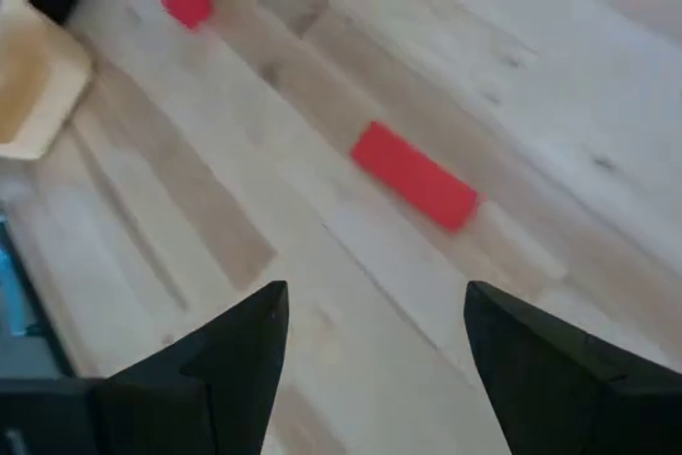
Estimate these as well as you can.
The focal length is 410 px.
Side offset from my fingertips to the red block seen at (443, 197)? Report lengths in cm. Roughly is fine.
right 5
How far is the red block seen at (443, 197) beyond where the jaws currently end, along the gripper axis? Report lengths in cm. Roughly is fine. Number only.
15
